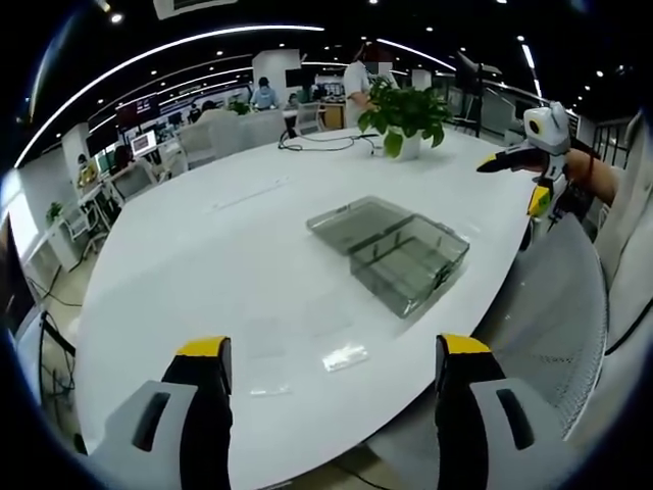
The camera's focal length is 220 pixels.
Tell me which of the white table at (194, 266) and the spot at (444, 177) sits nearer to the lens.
the white table at (194, 266)
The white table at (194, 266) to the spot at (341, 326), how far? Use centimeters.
29.3 centimetres
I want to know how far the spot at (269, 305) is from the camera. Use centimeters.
28.4 centimetres
